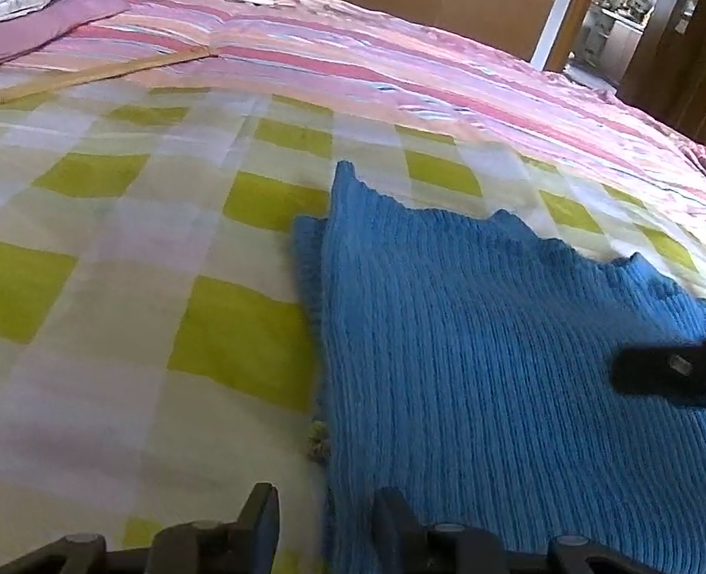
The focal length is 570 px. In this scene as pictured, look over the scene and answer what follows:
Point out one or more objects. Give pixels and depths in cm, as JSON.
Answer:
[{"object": "yellow-and-white checked sheet", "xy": [31, 326], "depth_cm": 19.4}, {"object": "pink striped quilt", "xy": [396, 67], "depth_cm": 70.8}, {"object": "blue knit garment", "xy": [533, 388], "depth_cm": 20.9}]

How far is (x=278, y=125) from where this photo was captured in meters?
0.413

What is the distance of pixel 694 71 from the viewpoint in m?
2.556

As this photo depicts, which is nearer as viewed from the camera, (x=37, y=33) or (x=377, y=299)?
(x=377, y=299)

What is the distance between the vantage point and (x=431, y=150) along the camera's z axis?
18.04 inches

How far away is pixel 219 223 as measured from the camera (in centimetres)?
27.9

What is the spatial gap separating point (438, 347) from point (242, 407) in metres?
0.077

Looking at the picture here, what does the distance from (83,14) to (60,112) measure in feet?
1.113

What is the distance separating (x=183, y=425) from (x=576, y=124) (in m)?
0.759

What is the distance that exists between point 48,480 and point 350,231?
16.4 cm

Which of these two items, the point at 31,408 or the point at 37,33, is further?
the point at 37,33

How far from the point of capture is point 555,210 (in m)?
0.431

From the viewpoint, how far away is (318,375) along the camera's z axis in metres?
0.218

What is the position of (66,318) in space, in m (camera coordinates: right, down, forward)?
(-0.111, 0.010, 0.201)

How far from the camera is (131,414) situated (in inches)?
7.00

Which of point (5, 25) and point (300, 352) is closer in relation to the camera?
point (300, 352)

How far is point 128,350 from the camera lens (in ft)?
0.650

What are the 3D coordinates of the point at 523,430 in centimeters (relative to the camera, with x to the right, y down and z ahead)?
(6.2, 5.0, 19.2)
